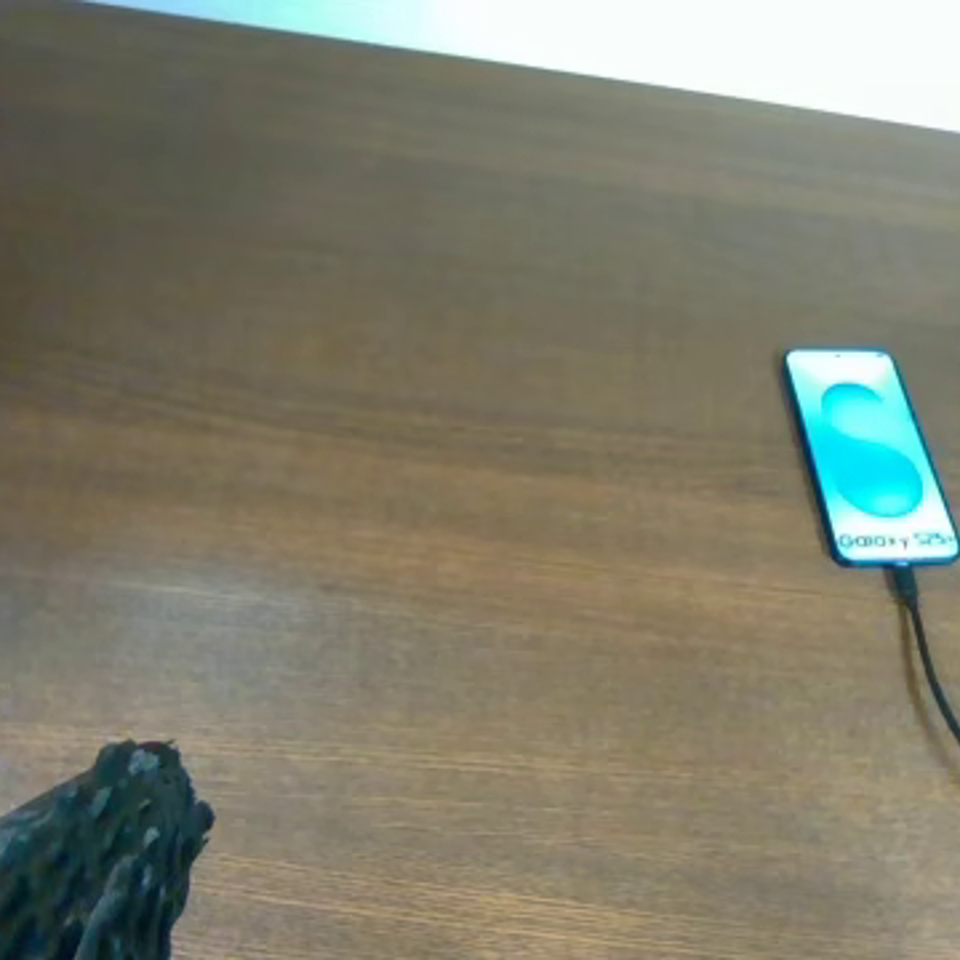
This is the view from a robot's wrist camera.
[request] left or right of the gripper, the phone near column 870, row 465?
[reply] right
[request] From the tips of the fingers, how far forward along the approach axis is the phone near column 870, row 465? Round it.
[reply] roughly 0.39 m
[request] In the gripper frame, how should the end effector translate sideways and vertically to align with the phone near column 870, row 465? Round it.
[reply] 0.15 m right, then 0.14 m down
